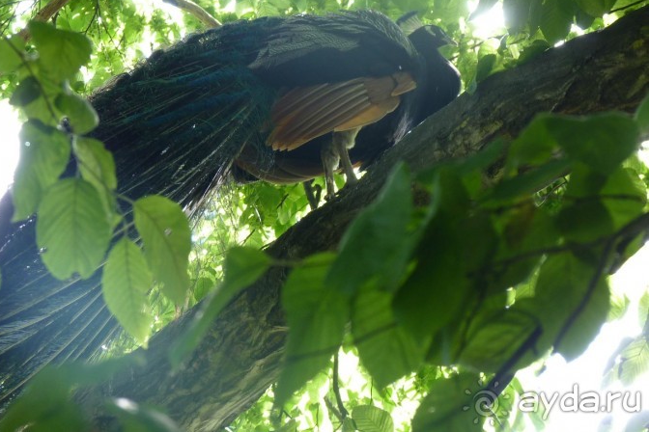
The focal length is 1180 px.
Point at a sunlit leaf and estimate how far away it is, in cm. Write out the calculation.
Position in the image: (165, 243)
Opposite edges: (153, 195), (182, 303)
Span in pixels = √((182 − 153)² + (303 − 195)²) = 112 px
Real span ≈ 7.5 cm
Depth = focal length × real span ÷ span in pixels = 1180 × 7.5 ÷ 112 = 79.0 cm
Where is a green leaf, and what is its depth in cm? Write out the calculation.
Position in the image: (442, 258)
Opposite edges: (419, 336), (462, 179)
Span in pixels = √((462 − 419)² + (336 − 179)²) = 163 px
Real span ≈ 9.6 cm
Depth = focal length × real span ÷ span in pixels = 1180 × 9.6 ÷ 163 = 69.5 cm
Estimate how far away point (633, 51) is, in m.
1.08
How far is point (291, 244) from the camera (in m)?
1.17
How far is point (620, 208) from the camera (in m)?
0.72
